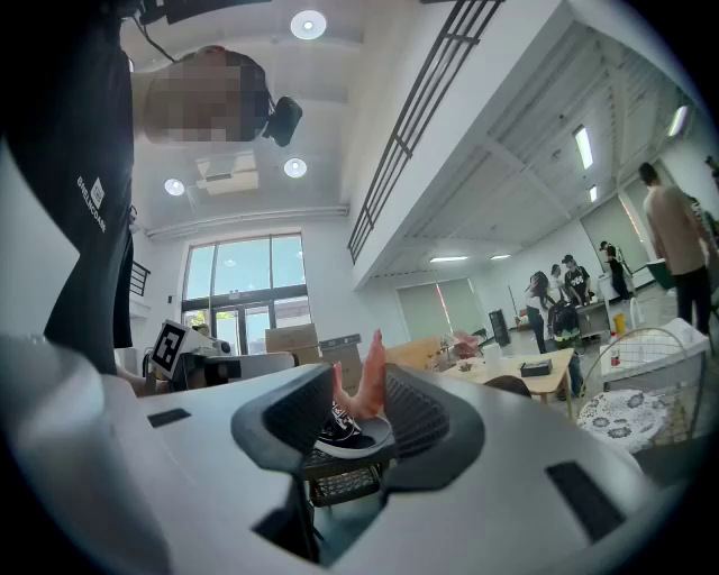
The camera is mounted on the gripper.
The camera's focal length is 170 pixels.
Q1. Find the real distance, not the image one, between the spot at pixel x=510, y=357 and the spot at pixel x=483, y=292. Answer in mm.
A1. about 4664 mm

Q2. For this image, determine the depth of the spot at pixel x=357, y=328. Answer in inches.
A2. about 155.2 in

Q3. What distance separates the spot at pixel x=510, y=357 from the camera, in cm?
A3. about 136.5 cm

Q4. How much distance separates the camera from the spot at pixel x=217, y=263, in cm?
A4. about 360.3 cm

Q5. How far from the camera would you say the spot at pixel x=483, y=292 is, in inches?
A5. about 202.6 in

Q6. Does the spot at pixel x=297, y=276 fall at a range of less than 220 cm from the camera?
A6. no

